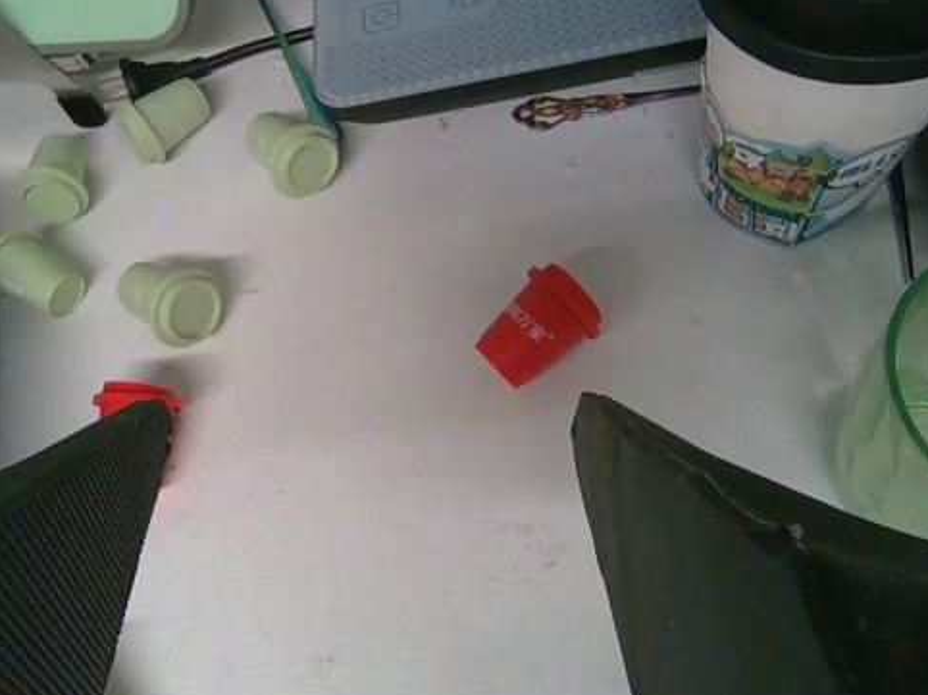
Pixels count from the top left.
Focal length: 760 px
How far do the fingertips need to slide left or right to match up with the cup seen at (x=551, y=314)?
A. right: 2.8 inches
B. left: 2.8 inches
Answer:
A
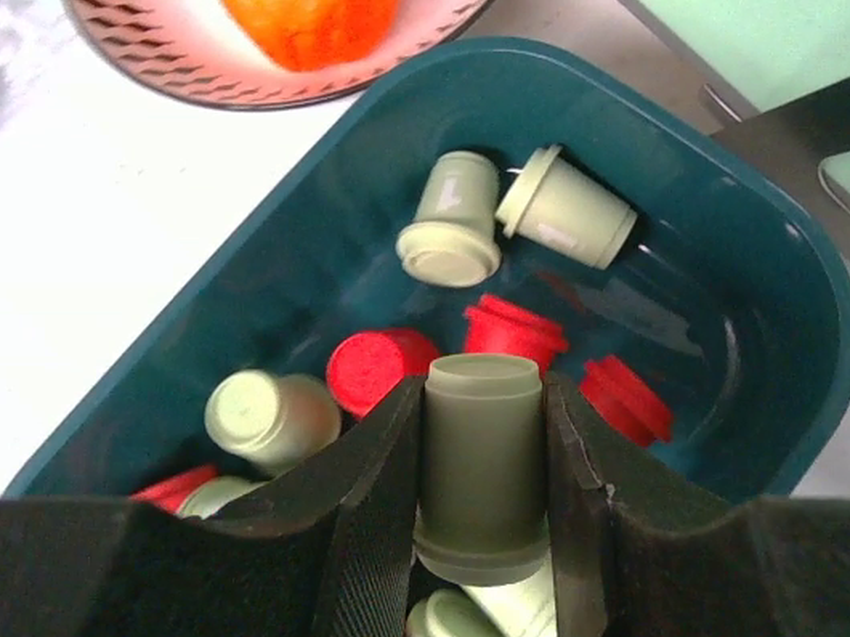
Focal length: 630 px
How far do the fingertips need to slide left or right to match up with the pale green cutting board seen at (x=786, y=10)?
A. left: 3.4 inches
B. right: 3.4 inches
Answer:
B
